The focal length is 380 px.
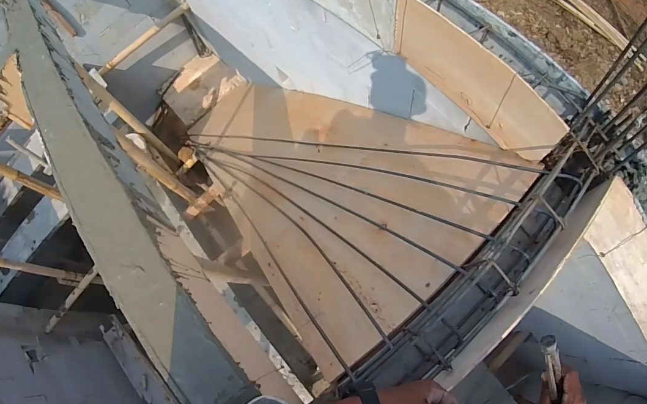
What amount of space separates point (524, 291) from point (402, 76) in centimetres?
74.9

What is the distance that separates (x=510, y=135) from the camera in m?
0.853

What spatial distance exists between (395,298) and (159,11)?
10.000 ft

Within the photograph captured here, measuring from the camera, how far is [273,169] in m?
1.584

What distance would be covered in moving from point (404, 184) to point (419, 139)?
21.6 centimetres

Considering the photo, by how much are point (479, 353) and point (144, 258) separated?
64.4 centimetres

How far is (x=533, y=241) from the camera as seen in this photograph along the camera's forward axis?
0.729m

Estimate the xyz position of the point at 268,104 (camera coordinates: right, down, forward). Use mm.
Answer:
(-337, -622, 2311)

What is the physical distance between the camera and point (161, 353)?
1.990ft

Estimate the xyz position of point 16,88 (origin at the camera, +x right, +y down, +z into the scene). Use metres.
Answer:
(-1.167, -0.462, 1.044)

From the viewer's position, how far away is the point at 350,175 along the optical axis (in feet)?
4.027

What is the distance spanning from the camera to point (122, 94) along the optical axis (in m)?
3.137

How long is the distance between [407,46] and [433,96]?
0.169 m

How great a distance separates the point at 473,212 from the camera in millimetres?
844

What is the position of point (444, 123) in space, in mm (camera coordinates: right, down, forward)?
(384, -242, 1120)

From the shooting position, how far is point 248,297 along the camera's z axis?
2036 millimetres

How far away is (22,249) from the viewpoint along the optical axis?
211.4cm
